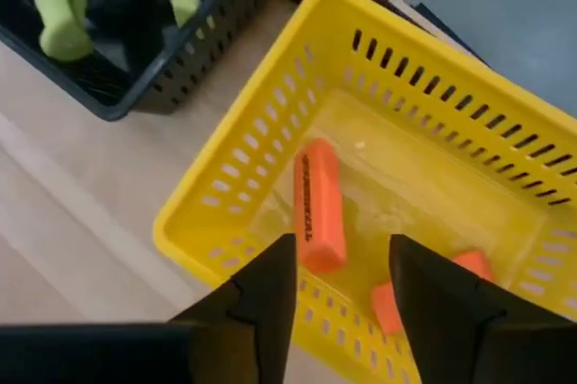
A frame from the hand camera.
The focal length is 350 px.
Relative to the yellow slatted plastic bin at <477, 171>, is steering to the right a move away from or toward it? Toward
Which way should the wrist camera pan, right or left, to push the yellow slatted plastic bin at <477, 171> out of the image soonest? Left
